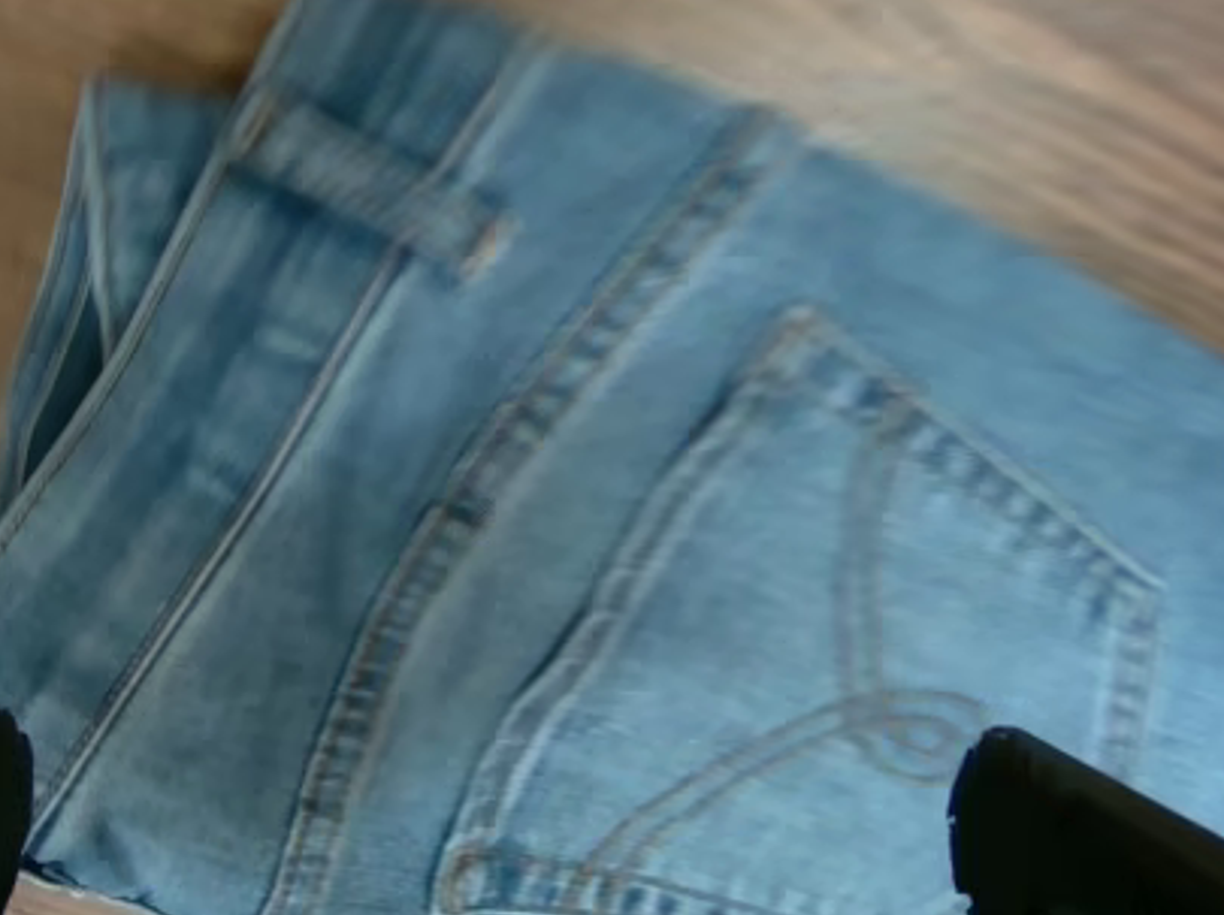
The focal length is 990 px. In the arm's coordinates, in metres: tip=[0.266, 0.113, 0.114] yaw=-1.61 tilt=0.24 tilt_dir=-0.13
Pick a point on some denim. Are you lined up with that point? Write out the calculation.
Denim: at (599, 478)
Where the gripper would land: (482, 474)
Offset right in the image ≈ 0.024 m
Offset up in the image ≈ -0.001 m
Image right, in the arm's axes = (cos(yaw), sin(yaw)) = (cos(-1.61), sin(-1.61)) = (-0.039, -0.999)
Image up, in the arm's axes = (-sin(yaw), cos(yaw)) = (0.999, -0.039)
Move = offset right × image right + offset up × image up = 0.024 × (-0.039, -0.999) + (-0.001) × (0.999, -0.039) = (-0.002, -0.024) m
New position = tip + move = (0.266, 0.113) + (-0.002, -0.024) = (0.264, 0.089) m
Distance to move = √((-0.002)² + (-0.024)²) = 0.024 m
Lined up (within 0.02 m)? 0.024 ≥ 0.02, so no
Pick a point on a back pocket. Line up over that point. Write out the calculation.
Back pocket: at (862, 599)
Where the gripper would land: (482, 474)
Offset right in the image ≈ 0.082 m
Offset up in the image ≈ -0.028 m
Image right, in the arm's axes = (cos(yaw), sin(yaw)) = (cos(-1.61), sin(-1.61)) = (-0.039, -0.999)
Image up, in the arm's axes = (-sin(yaw), cos(yaw)) = (0.999, -0.039)
Move = offset right × image right + offset up × image up = 0.082 × (-0.039, -0.999) + (-0.028) × (0.999, -0.039) = (-0.031, -0.081) m
New position = tip + move = (0.266, 0.113) + (-0.031, -0.081) = (0.235, 0.032) m
Distance to move = √((-0.031)² + (-0.081)²) = 0.087 m
Lined up before moving (within 0.02 m)? 0.087 ≥ 0.02, so no
